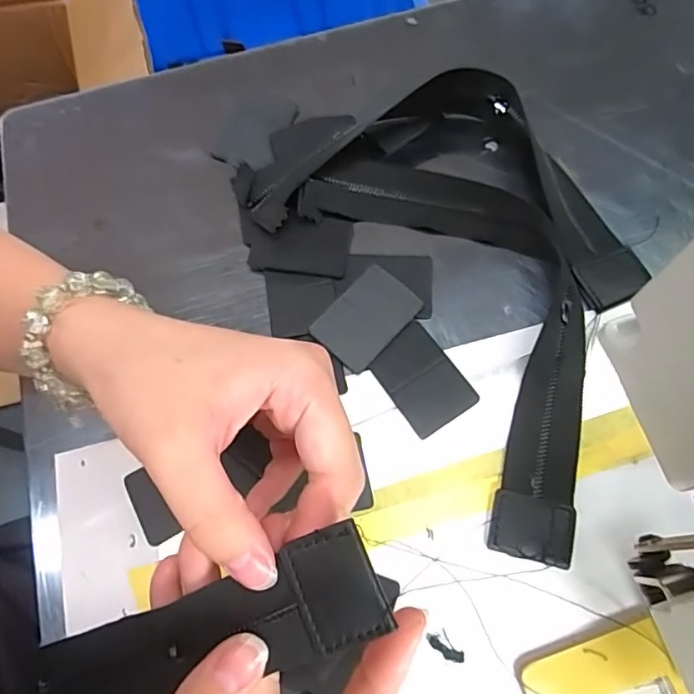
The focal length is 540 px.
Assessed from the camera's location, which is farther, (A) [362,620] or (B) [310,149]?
(B) [310,149]

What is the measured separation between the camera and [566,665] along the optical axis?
0.21 meters

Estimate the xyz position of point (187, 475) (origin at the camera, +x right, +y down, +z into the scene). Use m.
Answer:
(-0.048, 0.038, 0.162)

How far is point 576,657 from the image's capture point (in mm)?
216

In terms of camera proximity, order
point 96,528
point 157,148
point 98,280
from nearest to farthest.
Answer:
1. point 98,280
2. point 96,528
3. point 157,148

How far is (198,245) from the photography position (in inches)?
11.92

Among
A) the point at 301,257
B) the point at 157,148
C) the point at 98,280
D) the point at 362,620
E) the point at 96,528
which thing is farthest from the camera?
the point at 157,148

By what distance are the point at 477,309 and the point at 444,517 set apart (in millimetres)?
106

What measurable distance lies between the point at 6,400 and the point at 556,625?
42.6 centimetres

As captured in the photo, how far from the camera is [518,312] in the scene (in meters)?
0.28

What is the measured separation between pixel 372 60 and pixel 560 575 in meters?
0.31

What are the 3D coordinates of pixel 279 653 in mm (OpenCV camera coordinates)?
(-21, 95, 168)

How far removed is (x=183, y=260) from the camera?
300 mm

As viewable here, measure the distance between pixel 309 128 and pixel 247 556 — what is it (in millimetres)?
241

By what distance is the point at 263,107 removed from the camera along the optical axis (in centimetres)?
33.3

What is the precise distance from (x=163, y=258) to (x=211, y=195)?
0.05 m

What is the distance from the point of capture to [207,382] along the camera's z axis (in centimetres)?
17.7

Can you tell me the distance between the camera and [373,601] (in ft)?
0.54

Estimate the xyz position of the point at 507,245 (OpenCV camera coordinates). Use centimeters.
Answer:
(8.6, -5.4, 29.1)

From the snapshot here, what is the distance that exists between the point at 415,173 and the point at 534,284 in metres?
0.09

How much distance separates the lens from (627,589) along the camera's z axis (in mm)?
231

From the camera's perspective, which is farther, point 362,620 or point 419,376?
point 419,376

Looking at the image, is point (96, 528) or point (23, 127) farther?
point (23, 127)
